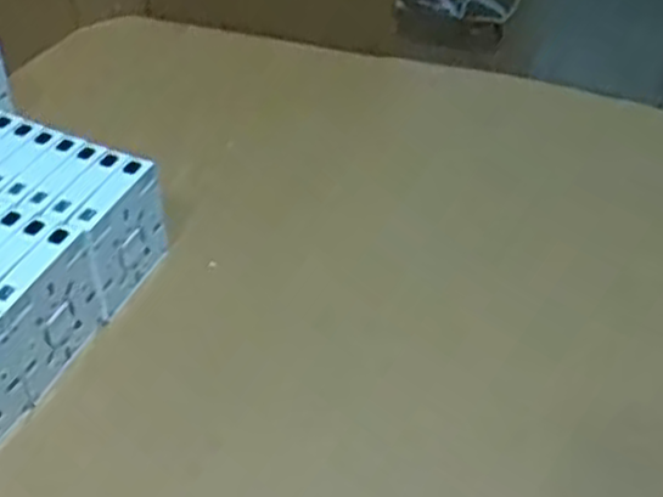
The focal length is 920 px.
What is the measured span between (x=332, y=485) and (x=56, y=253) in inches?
9.55

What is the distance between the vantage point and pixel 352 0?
1.035 metres

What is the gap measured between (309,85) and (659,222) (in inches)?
16.54

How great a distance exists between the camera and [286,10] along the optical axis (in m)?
1.077

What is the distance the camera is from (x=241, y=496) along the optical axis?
2.076 ft

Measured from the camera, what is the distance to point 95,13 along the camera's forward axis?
979mm

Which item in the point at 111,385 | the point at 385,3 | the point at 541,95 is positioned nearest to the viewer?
the point at 111,385

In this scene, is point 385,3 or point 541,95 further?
point 385,3

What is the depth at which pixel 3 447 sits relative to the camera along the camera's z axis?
0.576 m

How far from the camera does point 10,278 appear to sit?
56.4 centimetres

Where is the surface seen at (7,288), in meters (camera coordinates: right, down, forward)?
(-0.200, 0.025, 0.557)

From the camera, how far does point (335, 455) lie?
2.072 feet

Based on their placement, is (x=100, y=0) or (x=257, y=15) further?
(x=257, y=15)

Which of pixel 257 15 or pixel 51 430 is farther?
pixel 257 15

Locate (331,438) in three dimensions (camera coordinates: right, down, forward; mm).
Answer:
(0, 129, 634)

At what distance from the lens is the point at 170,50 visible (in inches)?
36.74

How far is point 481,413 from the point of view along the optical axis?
0.916 metres

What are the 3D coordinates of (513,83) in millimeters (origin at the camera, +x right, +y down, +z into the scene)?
(178, -162, 919)

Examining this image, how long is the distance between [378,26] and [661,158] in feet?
1.108

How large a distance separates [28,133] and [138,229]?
0.120 m

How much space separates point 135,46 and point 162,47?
0.028 meters

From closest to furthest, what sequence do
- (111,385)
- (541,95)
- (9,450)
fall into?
(9,450) → (111,385) → (541,95)

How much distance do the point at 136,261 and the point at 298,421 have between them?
0.166m
